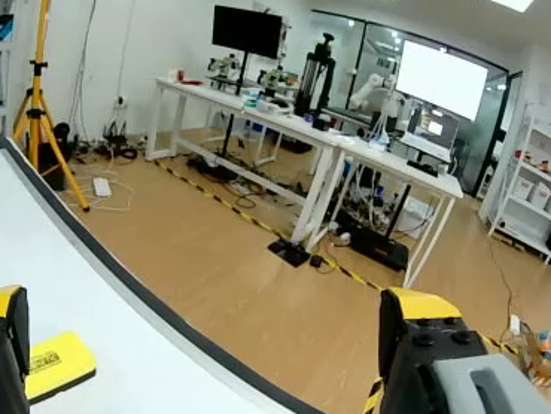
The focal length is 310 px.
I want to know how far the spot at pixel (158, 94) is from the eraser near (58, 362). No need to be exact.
about 8 feet

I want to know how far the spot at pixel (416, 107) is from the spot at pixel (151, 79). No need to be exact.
about 8 feet

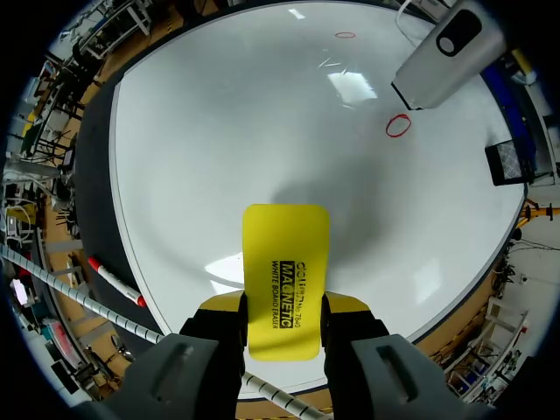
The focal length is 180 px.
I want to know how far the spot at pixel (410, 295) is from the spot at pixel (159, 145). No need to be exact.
about 1 foot

